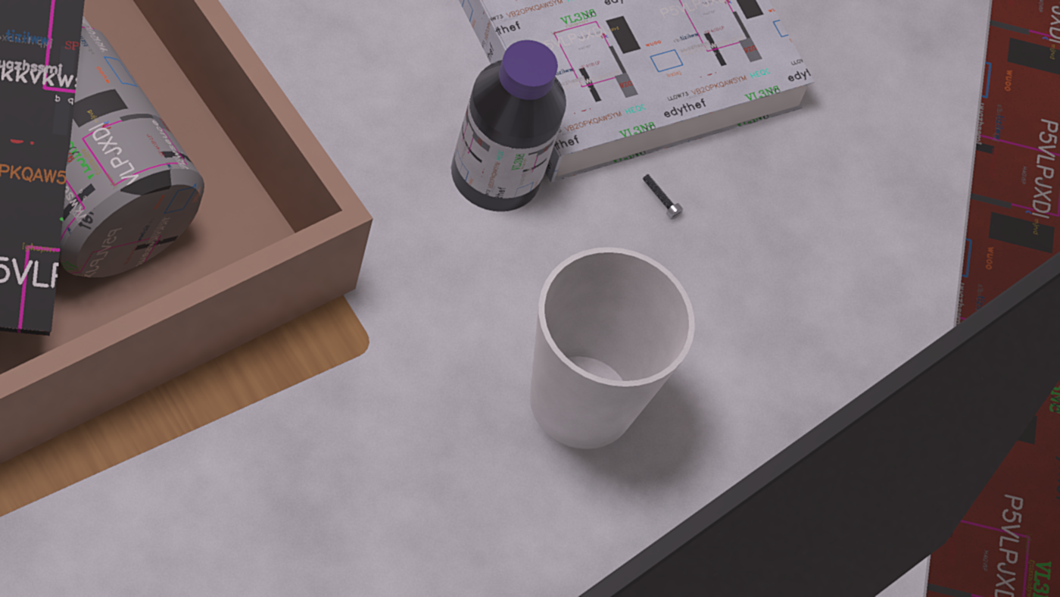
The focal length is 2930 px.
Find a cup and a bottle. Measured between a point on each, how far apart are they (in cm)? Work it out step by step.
Cup: pixel (606, 338), depth ~ 159.8 cm
Bottle: pixel (509, 129), depth ~ 158.7 cm
Difference in the image plane ~ 12.5 cm
Depth difference = 159.8 - 158.7 = 1.1 cm
Straight-line distance = sqrt(difference in the image plane**2 + depth difference**2) = sqrt(12.5**2 + 1.1**2) = 12.5 cm
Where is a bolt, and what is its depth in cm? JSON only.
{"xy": [663, 198], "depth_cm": 167.2}
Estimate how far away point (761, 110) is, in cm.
171.2
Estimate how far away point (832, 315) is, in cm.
166.1
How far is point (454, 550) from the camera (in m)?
1.546
